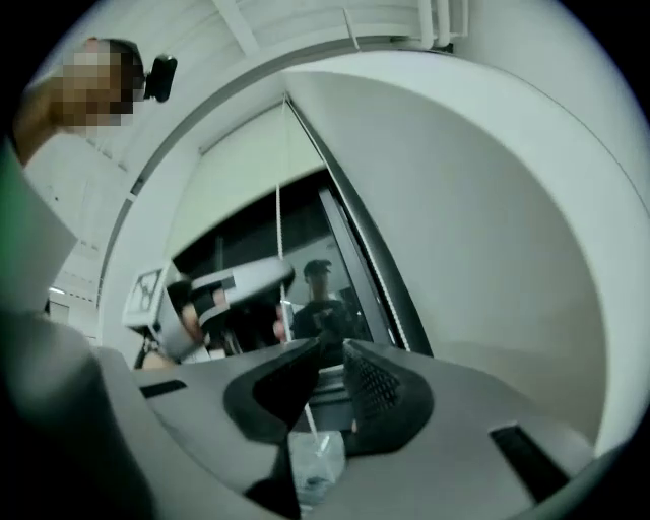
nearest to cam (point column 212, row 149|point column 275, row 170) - Point column 275, row 170.
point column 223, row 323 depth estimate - 13 cm.
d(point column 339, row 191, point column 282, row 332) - 31 cm.
